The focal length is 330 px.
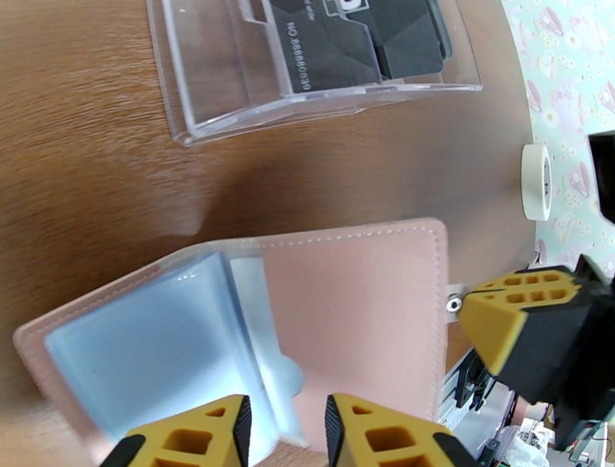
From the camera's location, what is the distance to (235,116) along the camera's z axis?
11.1 centimetres

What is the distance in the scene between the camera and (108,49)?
0.266 feet

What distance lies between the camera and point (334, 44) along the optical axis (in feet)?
0.294

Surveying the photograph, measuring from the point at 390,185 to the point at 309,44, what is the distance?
0.099 meters

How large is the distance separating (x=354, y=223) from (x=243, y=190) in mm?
62

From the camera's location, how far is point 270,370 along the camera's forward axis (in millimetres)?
120

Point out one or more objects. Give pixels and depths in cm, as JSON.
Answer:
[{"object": "dark credit cards", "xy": [345, 46], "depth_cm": 8.9}]

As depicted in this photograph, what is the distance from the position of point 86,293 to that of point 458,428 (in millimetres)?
443

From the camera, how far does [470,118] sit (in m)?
0.233

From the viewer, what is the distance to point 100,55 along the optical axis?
0.263 feet

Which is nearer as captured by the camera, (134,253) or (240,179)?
(134,253)

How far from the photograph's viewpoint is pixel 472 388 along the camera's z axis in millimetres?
290

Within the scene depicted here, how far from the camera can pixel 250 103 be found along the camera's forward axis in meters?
0.116

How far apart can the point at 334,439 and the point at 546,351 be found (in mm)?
100

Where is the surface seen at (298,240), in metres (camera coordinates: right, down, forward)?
(0.002, -0.001, 0.093)

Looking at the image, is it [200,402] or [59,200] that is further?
[200,402]

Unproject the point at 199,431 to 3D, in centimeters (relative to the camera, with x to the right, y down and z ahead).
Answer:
(-2.3, 4.7, 6.7)

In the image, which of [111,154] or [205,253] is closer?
[111,154]
